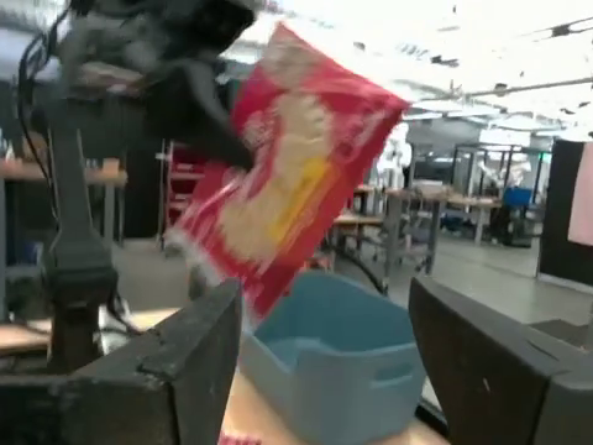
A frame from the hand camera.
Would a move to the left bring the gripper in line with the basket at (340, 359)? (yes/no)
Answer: No.
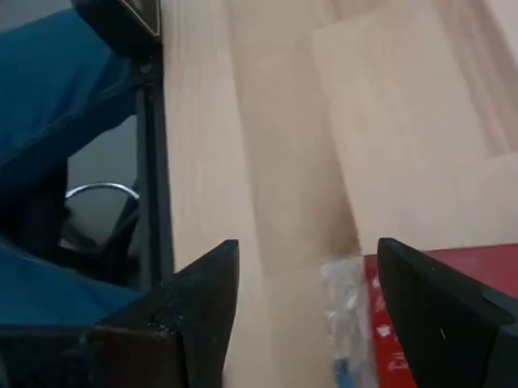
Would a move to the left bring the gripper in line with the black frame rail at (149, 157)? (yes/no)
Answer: Yes.
